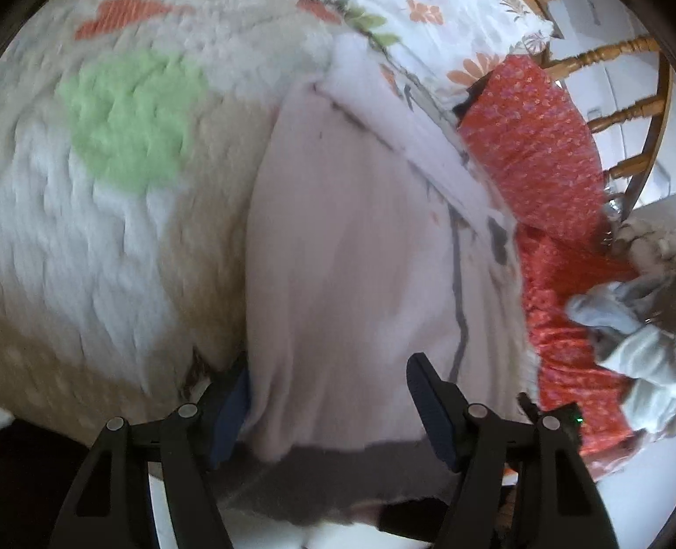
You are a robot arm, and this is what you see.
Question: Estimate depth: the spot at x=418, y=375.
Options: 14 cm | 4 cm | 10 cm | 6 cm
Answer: 10 cm

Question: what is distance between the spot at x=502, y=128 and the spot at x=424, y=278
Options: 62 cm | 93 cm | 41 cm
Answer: 62 cm

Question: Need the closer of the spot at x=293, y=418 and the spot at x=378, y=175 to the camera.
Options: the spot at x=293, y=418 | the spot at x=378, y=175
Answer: the spot at x=293, y=418

